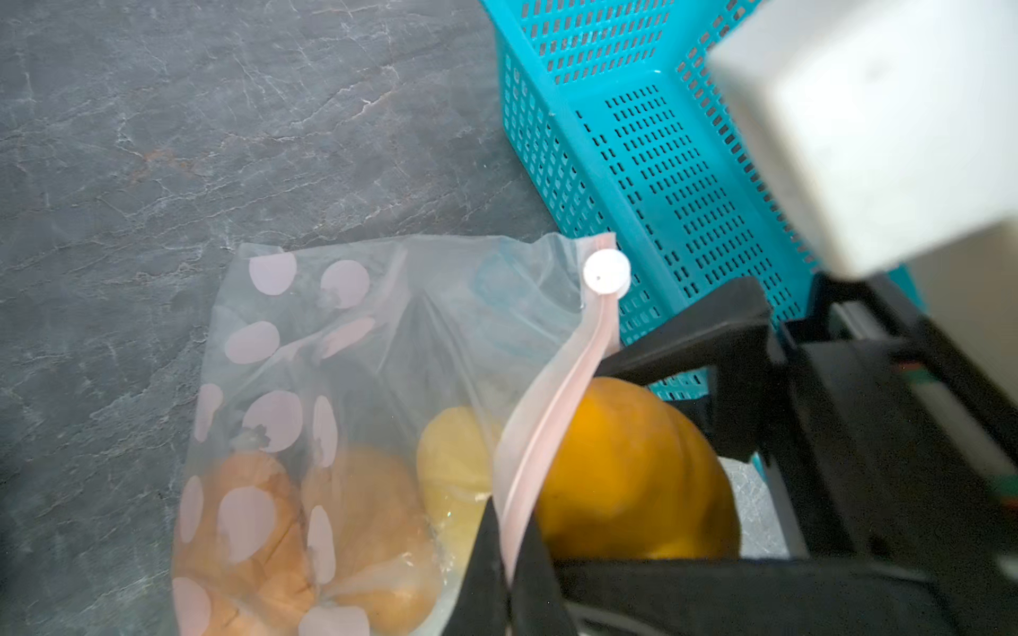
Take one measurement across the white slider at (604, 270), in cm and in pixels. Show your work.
Actual size ≈ 1.6 cm
Edge pixels: (584, 265), (631, 278)
Apparent size = √((631 − 584)² + (278 − 265)²) = 49 px
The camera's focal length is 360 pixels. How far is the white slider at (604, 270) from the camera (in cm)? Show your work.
Distance = focal length × actual size / apparent size = 360 × 1.6 / 49 = 11.8 cm
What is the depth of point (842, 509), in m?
0.076
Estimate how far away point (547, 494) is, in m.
0.089
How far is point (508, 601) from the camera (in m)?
0.066
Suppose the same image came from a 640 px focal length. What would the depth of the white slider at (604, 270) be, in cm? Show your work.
Distance = focal length × actual size / apparent size = 640 × 1.6 / 49 = 20.9 cm
